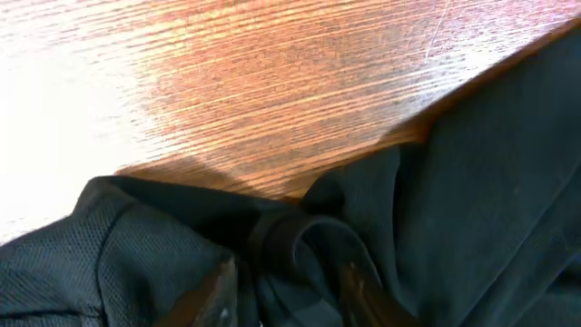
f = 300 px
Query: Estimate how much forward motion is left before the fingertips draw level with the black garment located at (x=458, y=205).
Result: Roughly 2.9cm
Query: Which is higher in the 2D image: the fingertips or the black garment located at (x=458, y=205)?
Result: The black garment located at (x=458, y=205)
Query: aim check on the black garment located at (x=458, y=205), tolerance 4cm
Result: No
